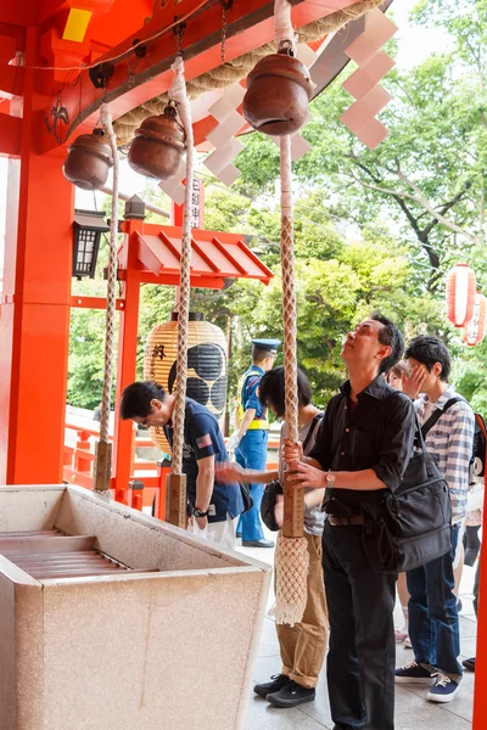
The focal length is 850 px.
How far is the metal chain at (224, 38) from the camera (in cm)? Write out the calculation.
Opposite edges: (224, 5), (222, 64)
Actual span: about 20.0 cm
Apparent span = sqrt((224 - 222)^2 + (64 - 5)^2) = 59 px
Depth = focal length * actual span / apparent span = 850 * 20.0 / 59 = 288.1 cm
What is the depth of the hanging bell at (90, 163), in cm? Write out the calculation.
Opposite edges: (94, 128), (94, 190)
Actual span: about 24.1 cm
Apparent span = 190 - 128 = 62 px
Depth = focal length * actual span / apparent span = 850 * 24.1 / 62 = 330.4 cm
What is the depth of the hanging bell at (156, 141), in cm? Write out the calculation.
Opposite edges: (166, 105), (166, 179)
Actual span: about 24.3 cm
Apparent span = 179 - 105 = 74 px
Depth = focal length * actual span / apparent span = 850 * 24.3 / 74 = 279.1 cm
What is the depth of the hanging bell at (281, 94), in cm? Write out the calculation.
Opposite edges: (278, 52), (278, 136)
Actual span: about 21.9 cm
Apparent span = 136 - 52 = 84 px
Depth = focal length * actual span / apparent span = 850 * 21.9 / 84 = 221.6 cm
